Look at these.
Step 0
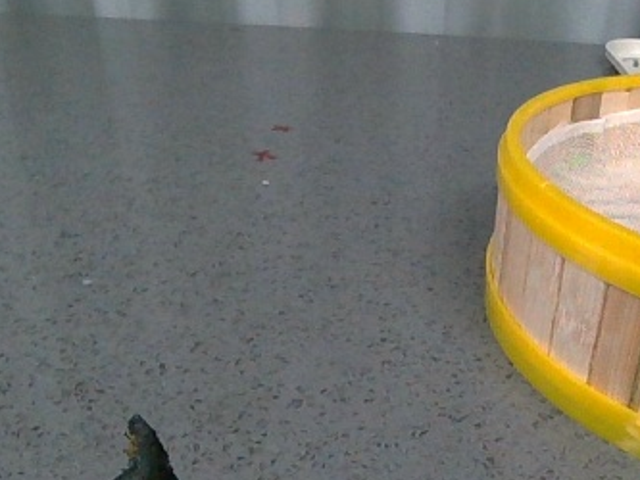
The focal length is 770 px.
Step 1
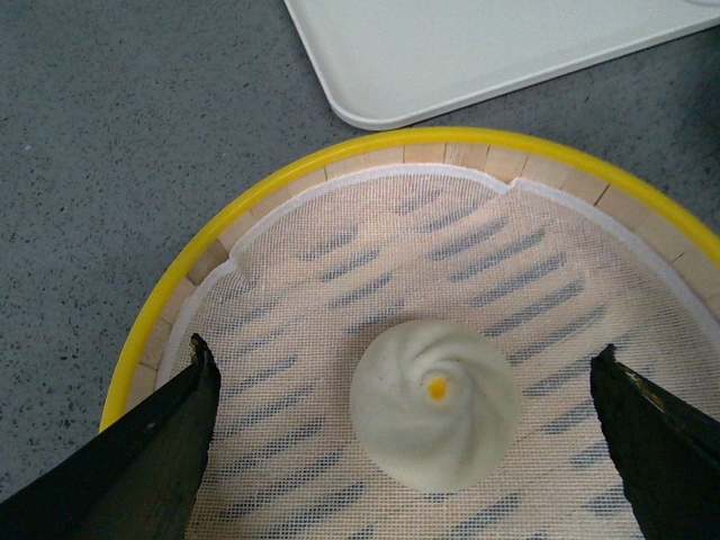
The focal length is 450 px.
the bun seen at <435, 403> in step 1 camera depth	135 mm
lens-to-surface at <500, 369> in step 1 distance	146 mm
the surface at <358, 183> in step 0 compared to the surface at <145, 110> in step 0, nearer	the surface at <358, 183> in step 0
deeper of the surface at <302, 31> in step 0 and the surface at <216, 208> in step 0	the surface at <302, 31> in step 0
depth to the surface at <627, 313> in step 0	203 mm
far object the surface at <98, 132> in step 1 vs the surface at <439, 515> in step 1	the surface at <98, 132> in step 1
